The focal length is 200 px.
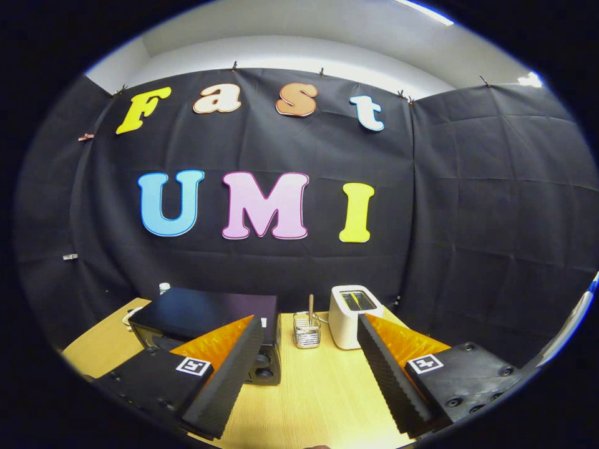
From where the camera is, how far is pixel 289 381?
33.1cm

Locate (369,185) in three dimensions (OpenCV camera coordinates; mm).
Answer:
(329, -216, 921)

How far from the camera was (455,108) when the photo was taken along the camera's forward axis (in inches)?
27.45

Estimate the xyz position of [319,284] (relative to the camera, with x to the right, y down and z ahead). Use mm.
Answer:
(89, 306, 879)

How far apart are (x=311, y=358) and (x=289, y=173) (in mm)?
772

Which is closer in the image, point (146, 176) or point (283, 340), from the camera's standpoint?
point (283, 340)

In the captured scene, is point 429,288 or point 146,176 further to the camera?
point 429,288

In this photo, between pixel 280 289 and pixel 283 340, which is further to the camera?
pixel 280 289

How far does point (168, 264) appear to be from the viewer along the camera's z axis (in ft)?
2.420

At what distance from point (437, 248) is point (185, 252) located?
3.849 feet

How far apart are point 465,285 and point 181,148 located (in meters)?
1.467

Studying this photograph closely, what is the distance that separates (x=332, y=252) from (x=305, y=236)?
0.492ft

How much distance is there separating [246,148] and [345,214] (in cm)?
55.1

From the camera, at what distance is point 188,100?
2.325 feet

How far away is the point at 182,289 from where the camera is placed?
484mm

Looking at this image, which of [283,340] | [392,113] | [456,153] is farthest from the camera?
[392,113]

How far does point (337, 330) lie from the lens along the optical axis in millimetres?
486

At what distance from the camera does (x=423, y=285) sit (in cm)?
89.4

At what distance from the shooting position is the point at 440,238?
0.841m

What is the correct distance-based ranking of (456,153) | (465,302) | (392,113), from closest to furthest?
(465,302)
(456,153)
(392,113)

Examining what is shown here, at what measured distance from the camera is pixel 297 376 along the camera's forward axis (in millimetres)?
352

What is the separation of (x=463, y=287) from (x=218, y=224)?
1145 mm

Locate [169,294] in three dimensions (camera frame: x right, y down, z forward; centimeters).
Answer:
(-35.5, 21.0, 44.0)
